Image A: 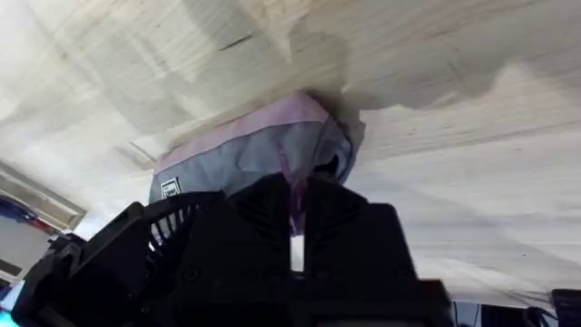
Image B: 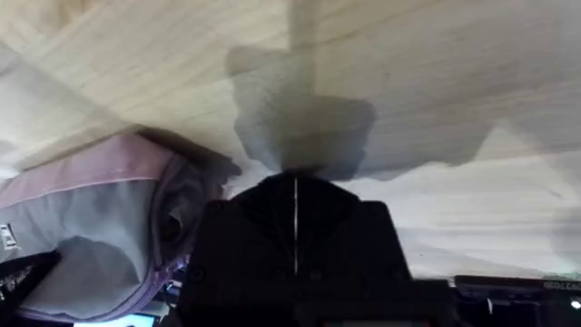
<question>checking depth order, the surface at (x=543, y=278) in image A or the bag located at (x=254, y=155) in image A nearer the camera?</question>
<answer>bag located at (x=254, y=155) in image A</answer>
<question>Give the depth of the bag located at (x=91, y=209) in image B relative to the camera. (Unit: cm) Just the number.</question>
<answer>17.9</answer>
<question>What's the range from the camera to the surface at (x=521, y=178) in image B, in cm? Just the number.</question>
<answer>16.3</answer>
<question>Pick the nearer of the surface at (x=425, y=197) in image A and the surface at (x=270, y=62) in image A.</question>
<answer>surface at (x=270, y=62) in image A</answer>
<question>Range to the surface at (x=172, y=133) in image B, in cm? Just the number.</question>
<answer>18.2</answer>
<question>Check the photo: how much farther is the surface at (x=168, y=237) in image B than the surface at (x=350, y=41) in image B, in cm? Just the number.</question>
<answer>7.8</answer>
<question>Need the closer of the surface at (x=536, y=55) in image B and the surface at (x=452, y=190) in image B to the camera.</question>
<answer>surface at (x=536, y=55) in image B</answer>
